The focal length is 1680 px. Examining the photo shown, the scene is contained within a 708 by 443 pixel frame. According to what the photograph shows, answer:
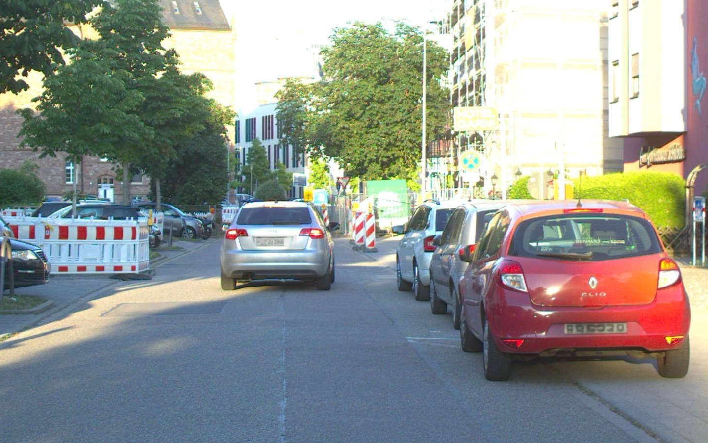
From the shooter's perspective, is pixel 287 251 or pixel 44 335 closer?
pixel 44 335

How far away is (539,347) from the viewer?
13408 millimetres

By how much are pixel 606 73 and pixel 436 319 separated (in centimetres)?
4970

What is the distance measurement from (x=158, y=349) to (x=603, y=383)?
498 cm

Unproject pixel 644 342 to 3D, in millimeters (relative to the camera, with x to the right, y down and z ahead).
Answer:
(2332, 967, 13549)

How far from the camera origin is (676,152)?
53.9 meters

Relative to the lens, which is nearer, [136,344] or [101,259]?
[136,344]

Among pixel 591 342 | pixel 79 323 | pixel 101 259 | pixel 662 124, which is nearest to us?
pixel 591 342

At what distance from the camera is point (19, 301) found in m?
22.5

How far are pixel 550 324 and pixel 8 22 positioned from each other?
37.7 feet

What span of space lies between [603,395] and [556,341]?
566 millimetres

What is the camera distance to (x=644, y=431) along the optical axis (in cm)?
1147

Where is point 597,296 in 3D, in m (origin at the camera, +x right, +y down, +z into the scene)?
(1.96, 0.60, 13.60)

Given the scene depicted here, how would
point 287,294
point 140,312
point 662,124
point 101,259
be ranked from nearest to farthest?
point 140,312, point 287,294, point 101,259, point 662,124

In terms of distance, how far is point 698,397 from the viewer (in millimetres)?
13091

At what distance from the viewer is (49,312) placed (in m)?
21.9

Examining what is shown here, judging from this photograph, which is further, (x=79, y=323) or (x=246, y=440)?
(x=79, y=323)

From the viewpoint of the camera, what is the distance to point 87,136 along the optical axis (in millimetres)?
40862

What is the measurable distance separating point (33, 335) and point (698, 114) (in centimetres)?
3552

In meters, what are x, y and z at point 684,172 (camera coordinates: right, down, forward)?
(8.94, -1.31, 45.63)

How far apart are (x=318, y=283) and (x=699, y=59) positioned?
92.4 feet

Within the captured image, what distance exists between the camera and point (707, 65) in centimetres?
5097

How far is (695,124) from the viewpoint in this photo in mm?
51515
